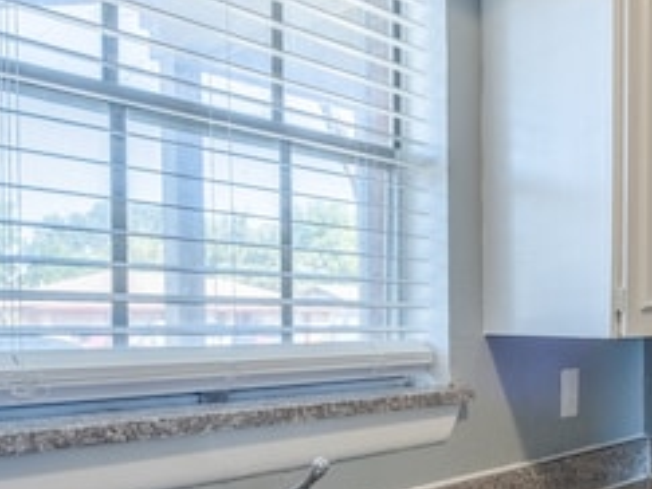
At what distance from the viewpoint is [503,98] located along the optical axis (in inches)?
64.5

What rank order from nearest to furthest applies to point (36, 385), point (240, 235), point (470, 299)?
point (36, 385) < point (240, 235) < point (470, 299)

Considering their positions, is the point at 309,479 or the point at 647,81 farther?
the point at 647,81

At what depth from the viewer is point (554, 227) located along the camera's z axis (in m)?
1.52

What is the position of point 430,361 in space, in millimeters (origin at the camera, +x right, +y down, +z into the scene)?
(208, 229, 1568)

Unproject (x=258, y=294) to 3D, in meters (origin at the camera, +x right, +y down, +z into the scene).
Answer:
(-0.10, 0.09, 1.38)

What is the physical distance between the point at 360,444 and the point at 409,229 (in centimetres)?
45

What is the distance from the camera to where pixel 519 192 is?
1.60 metres

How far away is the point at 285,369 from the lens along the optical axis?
1369mm

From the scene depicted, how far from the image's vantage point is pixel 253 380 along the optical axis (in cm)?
133

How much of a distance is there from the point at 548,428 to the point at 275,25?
3.29ft

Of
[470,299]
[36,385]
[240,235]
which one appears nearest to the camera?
[36,385]

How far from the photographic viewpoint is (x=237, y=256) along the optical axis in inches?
53.6

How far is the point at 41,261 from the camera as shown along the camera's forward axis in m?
1.17

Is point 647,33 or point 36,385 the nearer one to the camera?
point 36,385

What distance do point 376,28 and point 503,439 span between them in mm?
856

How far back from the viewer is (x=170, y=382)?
1.24 m

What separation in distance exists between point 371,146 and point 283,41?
0.24 m

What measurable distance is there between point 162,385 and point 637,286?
0.85 metres

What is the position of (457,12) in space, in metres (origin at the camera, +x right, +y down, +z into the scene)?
(0.27, -0.46, 1.67)

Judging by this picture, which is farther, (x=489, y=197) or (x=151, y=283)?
(x=489, y=197)

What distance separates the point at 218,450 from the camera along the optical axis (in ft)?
4.04

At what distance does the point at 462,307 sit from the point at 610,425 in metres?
0.63
